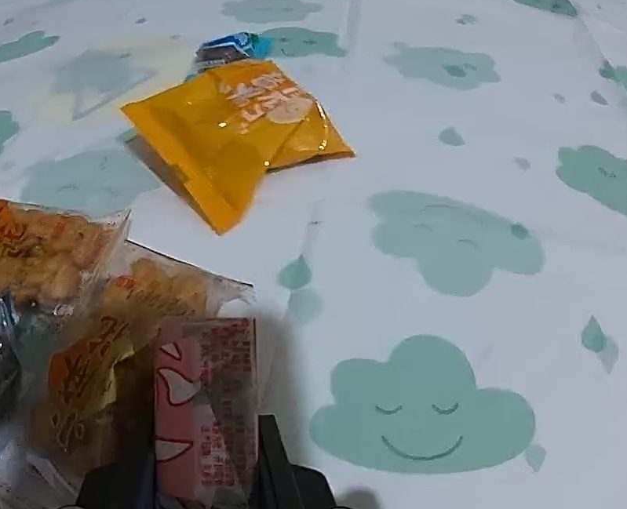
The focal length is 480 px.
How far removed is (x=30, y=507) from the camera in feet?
0.359

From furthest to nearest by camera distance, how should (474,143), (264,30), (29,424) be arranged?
(264,30) → (474,143) → (29,424)

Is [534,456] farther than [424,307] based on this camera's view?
No

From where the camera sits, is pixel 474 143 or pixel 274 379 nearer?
pixel 274 379

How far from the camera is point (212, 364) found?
106 millimetres

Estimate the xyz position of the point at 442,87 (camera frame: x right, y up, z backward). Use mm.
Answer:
(70, 87, -237)

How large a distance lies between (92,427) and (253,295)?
0.229ft

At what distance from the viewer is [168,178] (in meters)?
0.197

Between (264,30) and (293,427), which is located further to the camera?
(264,30)

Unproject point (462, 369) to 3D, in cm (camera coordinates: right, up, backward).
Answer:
(4.9, -3.5, -14.6)

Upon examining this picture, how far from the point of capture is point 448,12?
294mm

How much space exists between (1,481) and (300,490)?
9.7 centimetres

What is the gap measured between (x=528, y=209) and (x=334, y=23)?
171 millimetres

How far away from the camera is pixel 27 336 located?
0.446 feet

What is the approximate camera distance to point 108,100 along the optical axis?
238 millimetres

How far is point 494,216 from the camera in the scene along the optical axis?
0.184 m

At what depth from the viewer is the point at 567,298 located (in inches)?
6.38

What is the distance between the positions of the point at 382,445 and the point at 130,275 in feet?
0.314

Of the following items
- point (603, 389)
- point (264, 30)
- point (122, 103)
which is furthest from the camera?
point (264, 30)

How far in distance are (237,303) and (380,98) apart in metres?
0.135

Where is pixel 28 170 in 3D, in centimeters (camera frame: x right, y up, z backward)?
(-13.8, 4.5, -20.7)

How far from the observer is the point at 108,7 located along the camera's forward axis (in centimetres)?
32.5

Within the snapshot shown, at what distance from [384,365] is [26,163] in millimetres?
195
